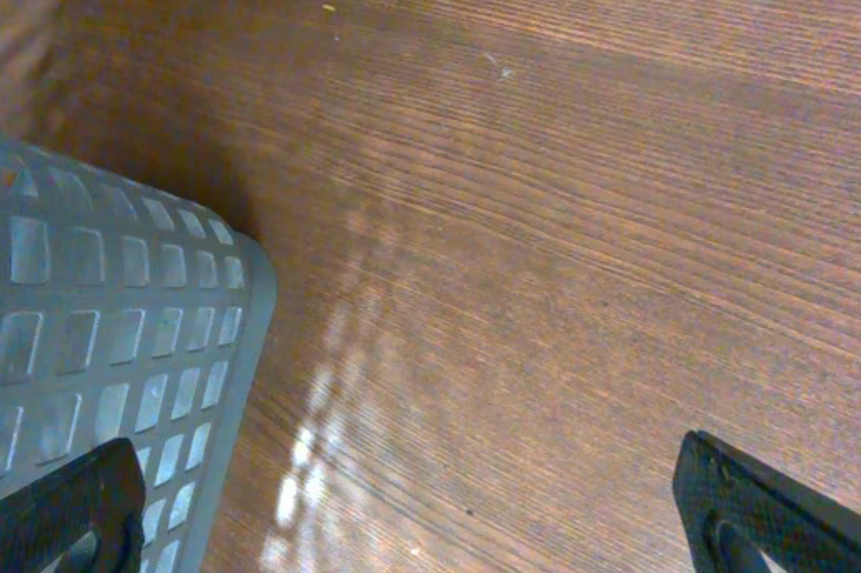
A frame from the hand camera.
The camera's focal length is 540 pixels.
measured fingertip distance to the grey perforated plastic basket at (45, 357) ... 6.4 inches
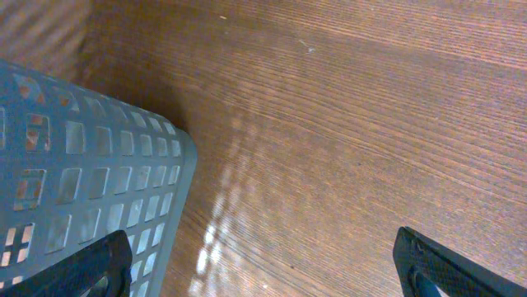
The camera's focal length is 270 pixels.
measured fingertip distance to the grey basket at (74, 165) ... 6.2 inches
